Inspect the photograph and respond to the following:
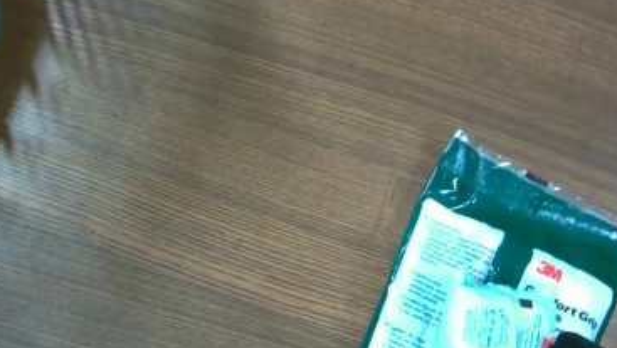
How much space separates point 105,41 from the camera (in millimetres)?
317

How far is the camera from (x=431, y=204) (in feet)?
1.088

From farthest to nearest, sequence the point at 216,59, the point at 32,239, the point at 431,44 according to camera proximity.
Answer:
the point at 431,44 > the point at 216,59 > the point at 32,239

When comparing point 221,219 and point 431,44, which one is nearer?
point 221,219

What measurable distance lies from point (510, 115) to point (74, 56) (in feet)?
0.893

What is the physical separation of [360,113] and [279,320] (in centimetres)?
13.4

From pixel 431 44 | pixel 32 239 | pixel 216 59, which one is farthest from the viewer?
pixel 431 44

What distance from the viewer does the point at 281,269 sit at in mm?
320

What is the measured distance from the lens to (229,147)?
32.3cm

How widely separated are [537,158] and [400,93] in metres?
0.097

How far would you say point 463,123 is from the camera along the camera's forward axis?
35.2 cm

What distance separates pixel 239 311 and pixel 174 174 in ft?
0.291

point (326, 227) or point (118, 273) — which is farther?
point (326, 227)

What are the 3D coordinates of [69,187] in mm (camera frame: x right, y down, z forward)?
(-137, 8, 303)

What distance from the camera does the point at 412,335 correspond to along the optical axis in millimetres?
313

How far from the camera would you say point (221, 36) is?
0.331 metres

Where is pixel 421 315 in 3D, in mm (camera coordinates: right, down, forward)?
(63, 80, 316)

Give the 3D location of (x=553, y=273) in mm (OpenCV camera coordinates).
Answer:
(144, 59, 334)

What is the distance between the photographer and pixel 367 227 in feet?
1.091

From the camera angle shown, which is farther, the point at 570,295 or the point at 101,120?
the point at 570,295

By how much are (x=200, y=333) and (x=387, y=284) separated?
0.369ft

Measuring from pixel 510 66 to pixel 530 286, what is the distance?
0.458 ft

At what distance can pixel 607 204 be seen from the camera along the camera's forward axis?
14.30 inches
